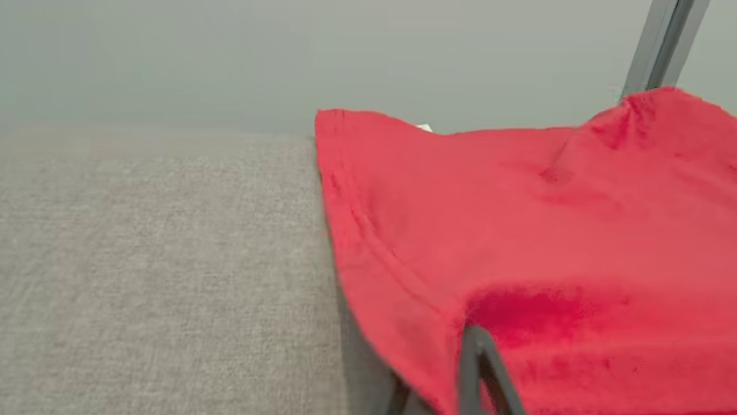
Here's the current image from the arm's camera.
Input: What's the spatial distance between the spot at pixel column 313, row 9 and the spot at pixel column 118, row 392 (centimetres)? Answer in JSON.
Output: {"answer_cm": 45.3}
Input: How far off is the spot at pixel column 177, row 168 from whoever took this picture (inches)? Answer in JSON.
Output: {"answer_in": 11.7}
